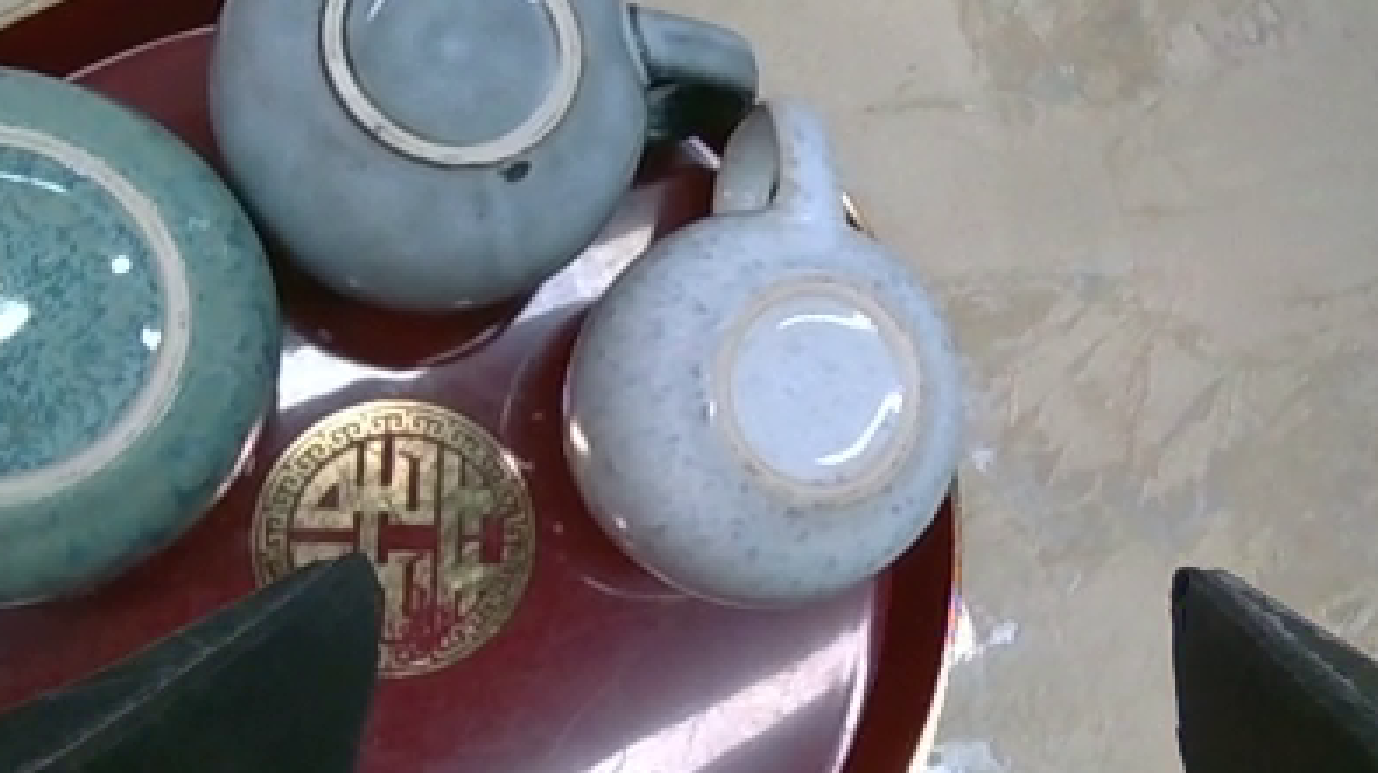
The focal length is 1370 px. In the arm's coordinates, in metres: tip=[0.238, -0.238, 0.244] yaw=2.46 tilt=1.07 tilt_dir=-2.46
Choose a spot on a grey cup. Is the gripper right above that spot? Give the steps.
Grey cup: pixel (438, 92)
Where the gripper would land: (487, 609)
Error right in the image ~ -0.027 m
Error up in the image ~ 0.104 m
Image right, in the arm's axes = (cos(yaw), sin(yaw)) = (cos(2.46), sin(2.46)) = (-0.777, 0.630)
Image up, in the arm's axes = (-sin(yaw), cos(yaw)) = (-0.630, -0.777)
Move = error right * image right + error up * image up = -0.027 * (-0.777, 0.630) + 0.104 * (-0.630, -0.777) = (-0.045, -0.098) m
Target = tip + move = (0.238, -0.238) + (-0.045, -0.098) = (0.193, -0.336) m
Length of the move = sqrt((-0.045)**2 + (-0.098)**2) = 0.108 m
Lined up (within 0.02 m)? 0.108 >= 0.02, so no
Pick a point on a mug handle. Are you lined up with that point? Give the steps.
Mug handle: pixel (778, 162)
Where the gripper would land: (487, 609)
Error right in the image ~ 0.056 m
Error up in the image ~ 0.109 m
Image right, in the arm's axes = (cos(yaw), sin(yaw)) = (cos(2.46), sin(2.46)) = (-0.777, 0.630)
Image up, in the arm's axes = (-sin(yaw), cos(yaw)) = (-0.630, -0.777)
Move = error right * image right + error up * image up = 0.056 * (-0.777, 0.630) + 0.109 * (-0.630, -0.777) = (-0.112, -0.049) m
Target = tip + move = (0.238, -0.238) + (-0.112, -0.049) = (0.126, -0.287) m
Length of the move = sqrt((-0.112)**2 + (-0.049)**2) = 0.122 m
Lined up (within 0.02 m)? 0.122 >= 0.02, so no
